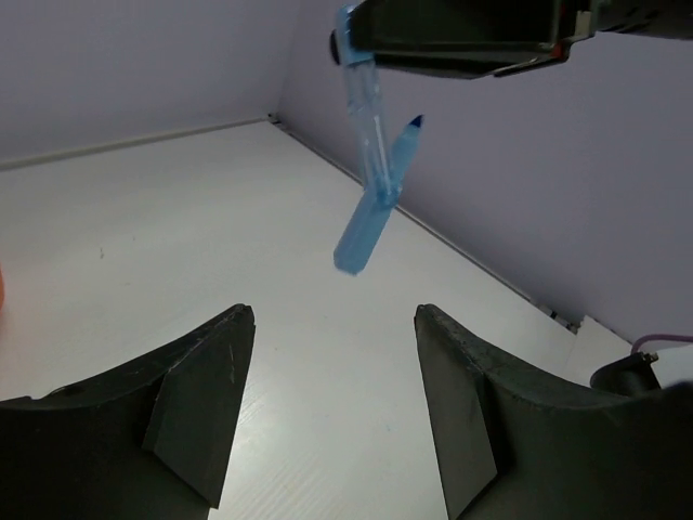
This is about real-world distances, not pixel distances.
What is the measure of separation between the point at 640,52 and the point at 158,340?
2.226 feet

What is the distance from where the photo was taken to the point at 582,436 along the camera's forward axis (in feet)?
0.155

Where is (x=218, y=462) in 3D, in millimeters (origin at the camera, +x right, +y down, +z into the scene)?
(-34, 51, 110)

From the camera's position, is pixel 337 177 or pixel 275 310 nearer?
pixel 275 310

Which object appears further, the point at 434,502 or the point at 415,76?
the point at 415,76

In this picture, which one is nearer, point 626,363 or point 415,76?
point 626,363

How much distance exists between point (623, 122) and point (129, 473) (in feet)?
2.297

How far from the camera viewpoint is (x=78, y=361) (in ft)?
1.253

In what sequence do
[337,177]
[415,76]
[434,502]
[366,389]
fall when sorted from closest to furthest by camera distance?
[434,502] → [366,389] → [415,76] → [337,177]

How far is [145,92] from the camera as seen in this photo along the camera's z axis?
65.1 centimetres

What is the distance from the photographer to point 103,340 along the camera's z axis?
405 millimetres

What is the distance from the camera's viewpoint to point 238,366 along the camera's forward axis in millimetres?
129

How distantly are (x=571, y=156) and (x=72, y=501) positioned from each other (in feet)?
2.341

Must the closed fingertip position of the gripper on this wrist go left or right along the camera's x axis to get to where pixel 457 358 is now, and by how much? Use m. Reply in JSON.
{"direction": "right", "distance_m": 0.030}

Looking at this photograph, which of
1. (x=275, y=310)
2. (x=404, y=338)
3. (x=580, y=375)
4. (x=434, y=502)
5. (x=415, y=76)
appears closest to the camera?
(x=434, y=502)

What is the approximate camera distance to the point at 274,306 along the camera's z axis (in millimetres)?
508

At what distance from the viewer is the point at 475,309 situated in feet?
2.073

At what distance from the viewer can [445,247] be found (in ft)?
2.396

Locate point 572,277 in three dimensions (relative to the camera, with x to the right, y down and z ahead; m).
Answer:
(0.370, 0.020, 0.700)

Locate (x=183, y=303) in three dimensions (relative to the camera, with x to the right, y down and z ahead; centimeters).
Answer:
(-18.3, 4.2, 46.6)

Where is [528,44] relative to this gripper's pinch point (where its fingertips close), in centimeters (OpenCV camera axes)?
(7.7, -10.4, 1.7)

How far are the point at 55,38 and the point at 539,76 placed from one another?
25.59 inches

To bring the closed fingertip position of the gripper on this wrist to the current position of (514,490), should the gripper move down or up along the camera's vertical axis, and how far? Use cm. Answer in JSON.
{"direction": "down", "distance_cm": 1.9}

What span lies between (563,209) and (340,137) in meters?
0.442

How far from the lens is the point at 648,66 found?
543 mm

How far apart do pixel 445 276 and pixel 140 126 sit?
0.546 m

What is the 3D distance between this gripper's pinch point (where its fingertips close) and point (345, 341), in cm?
36.1
